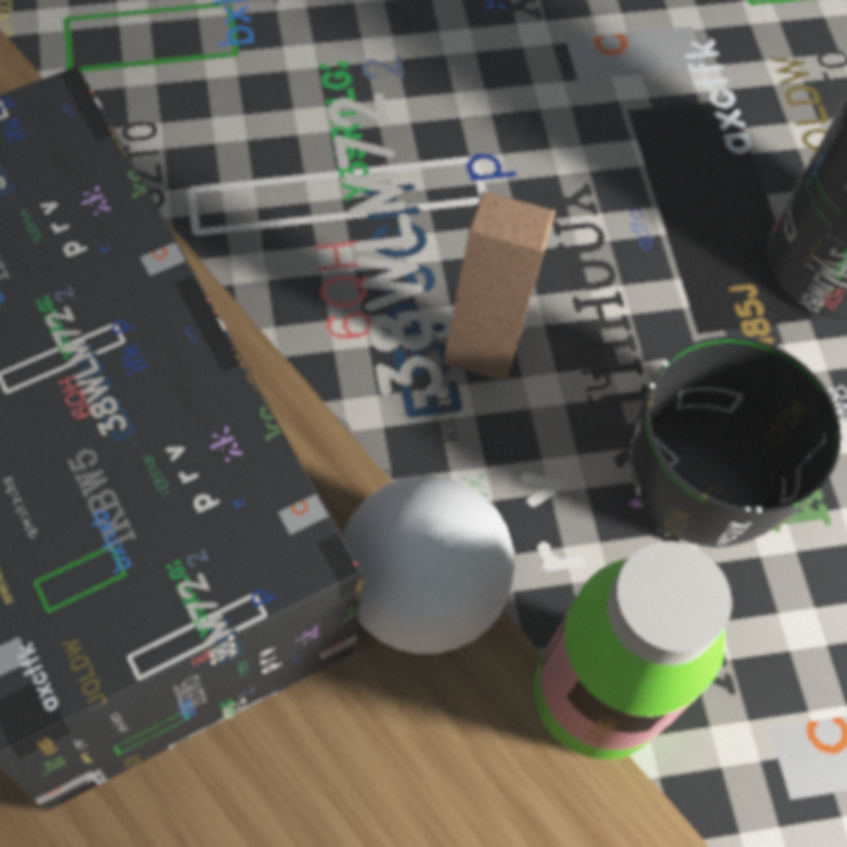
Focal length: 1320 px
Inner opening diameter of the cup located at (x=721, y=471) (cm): 6.2
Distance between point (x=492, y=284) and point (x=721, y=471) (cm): 11.4
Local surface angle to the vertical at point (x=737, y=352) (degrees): 1
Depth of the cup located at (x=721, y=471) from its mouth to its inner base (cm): 4.5
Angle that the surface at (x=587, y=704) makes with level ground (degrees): 90
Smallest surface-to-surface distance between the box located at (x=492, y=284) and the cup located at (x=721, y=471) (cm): 4.7
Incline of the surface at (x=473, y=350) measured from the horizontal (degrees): 90
